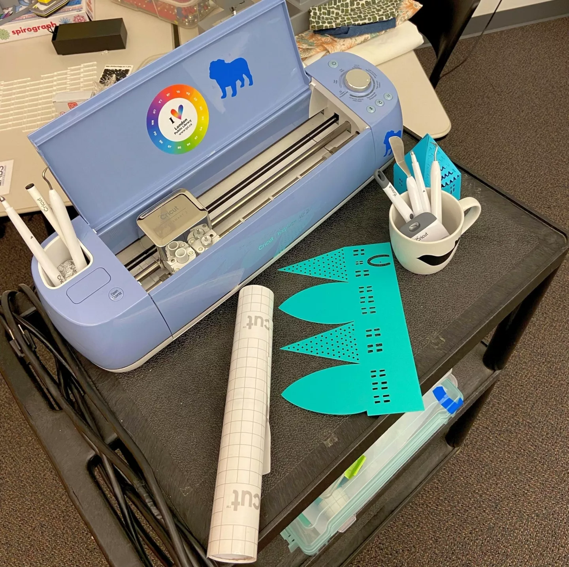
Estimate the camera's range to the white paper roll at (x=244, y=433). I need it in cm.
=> 81.3 centimetres
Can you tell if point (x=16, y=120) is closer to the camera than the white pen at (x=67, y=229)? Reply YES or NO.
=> NO
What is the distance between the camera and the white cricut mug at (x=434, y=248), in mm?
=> 899 millimetres
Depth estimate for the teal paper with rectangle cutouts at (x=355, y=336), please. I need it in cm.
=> 90.3 centimetres
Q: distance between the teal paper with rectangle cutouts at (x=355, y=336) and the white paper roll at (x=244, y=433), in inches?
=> 7.1 inches
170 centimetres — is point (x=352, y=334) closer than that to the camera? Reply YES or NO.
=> YES
